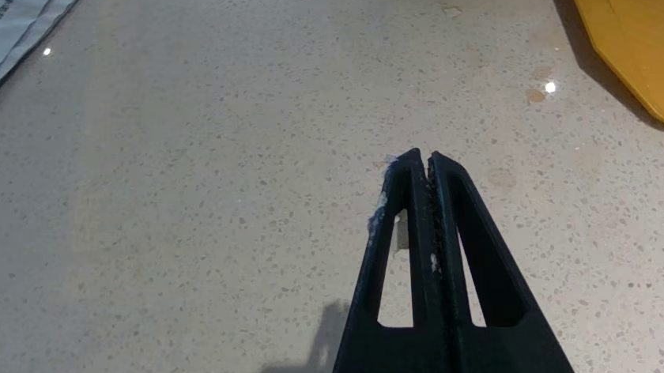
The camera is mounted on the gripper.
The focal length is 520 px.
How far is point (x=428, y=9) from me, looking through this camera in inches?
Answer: The photo places point (x=428, y=9) at a depth of 18.0 in.
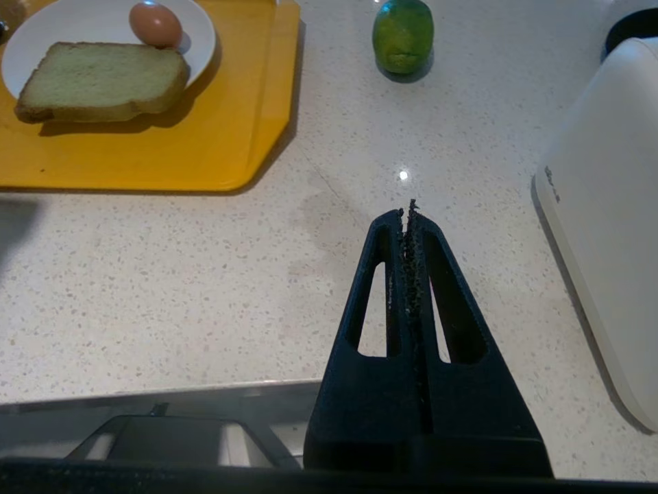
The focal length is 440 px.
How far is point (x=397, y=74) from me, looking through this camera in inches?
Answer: The photo places point (x=397, y=74) at a depth of 18.8 in.
